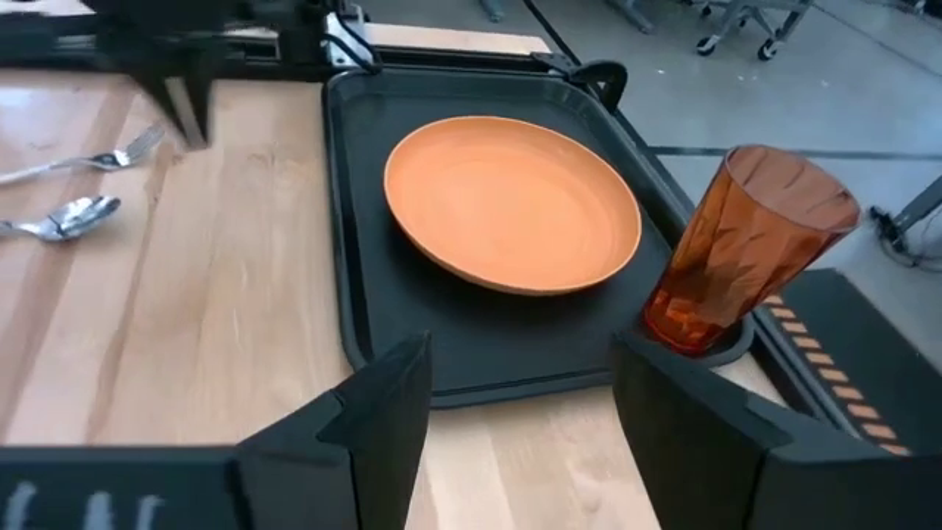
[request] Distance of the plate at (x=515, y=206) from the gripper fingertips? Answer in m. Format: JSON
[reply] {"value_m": 0.378}
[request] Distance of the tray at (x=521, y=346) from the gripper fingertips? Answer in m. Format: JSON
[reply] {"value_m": 0.264}
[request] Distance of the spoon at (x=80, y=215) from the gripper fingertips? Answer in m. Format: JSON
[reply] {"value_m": 0.395}
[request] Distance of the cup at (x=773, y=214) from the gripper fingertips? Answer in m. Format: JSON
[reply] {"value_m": 0.245}
